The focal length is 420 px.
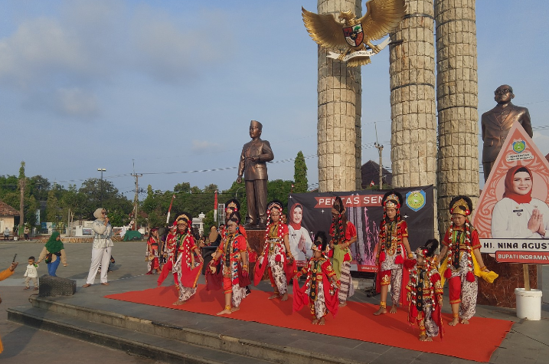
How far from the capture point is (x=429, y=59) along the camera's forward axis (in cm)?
1050

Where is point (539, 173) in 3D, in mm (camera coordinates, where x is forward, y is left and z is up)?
(6426, -4069, 129)

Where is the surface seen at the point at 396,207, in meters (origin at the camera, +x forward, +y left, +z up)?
(6.48, -1.89, -0.39)

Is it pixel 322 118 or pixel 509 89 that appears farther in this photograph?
pixel 322 118

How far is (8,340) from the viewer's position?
650cm

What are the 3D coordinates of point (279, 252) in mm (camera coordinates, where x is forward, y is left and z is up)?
(7582, -97, -1278)

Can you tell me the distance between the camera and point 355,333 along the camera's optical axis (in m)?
5.25

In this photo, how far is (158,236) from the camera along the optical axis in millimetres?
14332

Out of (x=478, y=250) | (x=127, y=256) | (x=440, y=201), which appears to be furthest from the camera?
(x=127, y=256)

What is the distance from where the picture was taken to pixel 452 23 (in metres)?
11.5

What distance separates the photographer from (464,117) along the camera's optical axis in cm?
1140

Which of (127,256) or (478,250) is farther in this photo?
(127,256)

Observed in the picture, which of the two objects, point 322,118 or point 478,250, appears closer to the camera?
point 478,250

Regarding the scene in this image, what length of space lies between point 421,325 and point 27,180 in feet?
229

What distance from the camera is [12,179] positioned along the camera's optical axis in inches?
2693

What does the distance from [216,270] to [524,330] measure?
4.54m

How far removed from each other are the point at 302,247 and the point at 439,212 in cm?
423

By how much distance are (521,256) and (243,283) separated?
14.2 ft

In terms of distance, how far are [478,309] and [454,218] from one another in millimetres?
1946

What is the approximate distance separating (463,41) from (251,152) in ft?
21.4

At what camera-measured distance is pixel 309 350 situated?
463 cm

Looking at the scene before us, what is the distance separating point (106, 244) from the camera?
9855mm

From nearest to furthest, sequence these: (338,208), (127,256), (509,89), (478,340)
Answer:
(478,340) → (338,208) → (509,89) → (127,256)
